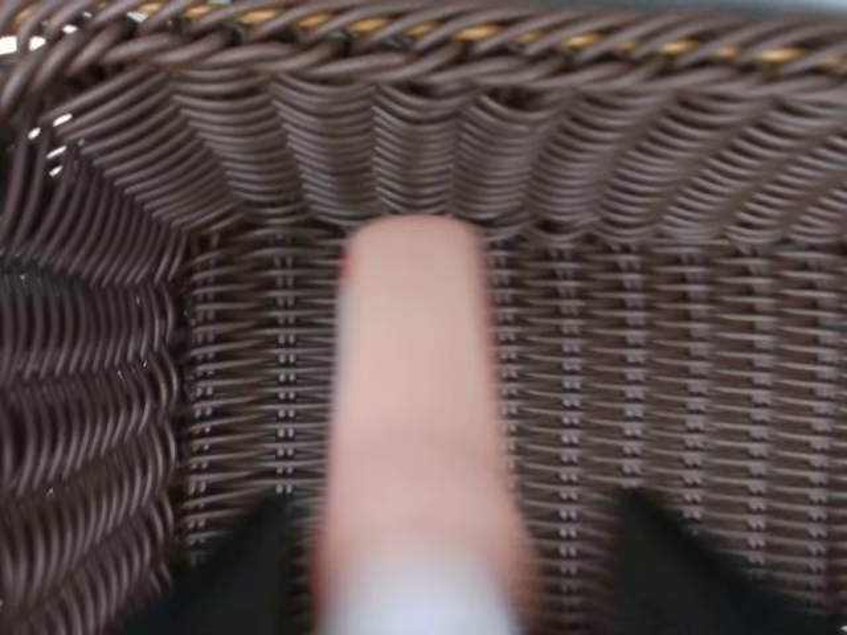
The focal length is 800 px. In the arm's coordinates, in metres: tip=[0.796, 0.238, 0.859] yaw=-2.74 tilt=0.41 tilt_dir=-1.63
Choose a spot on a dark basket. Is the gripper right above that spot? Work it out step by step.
Dark basket: at (642, 300)
Spot straight below the gripper: (365, 407)
Error right in the image ≈ 0.085 m
Error up in the image ≈ 0.031 m
Image right, in the arm's axes = (cos(yaw), sin(yaw)) = (cos(-2.74), sin(-2.74)) = (-0.920, -0.391)
Image up, in the arm's axes = (-sin(yaw), cos(yaw)) = (0.391, -0.920)
Move = error right × image right + error up × image up = 0.085 × (-0.920, -0.391) + 0.031 × (0.391, -0.920) = (-0.066, -0.062) m
New position = tip + move = (0.796, 0.238) + (-0.066, -0.062) = (0.730, 0.176) m
Length of the move = √((-0.066)² + (-0.062)²) = 0.091 m
Lined up (within 0.02 m)? 0.091 ≥ 0.02, so no
